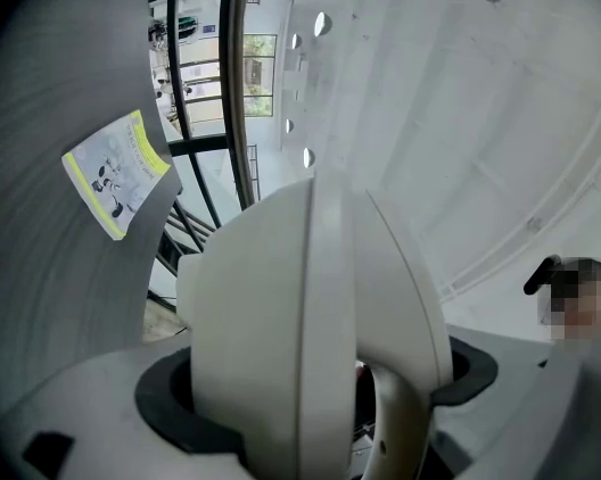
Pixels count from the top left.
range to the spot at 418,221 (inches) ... 106.5
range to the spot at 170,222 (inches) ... 86.7
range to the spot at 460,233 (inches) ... 75.0
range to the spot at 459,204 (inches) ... 73.6
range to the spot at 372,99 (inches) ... 119.0
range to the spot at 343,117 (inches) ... 161.6
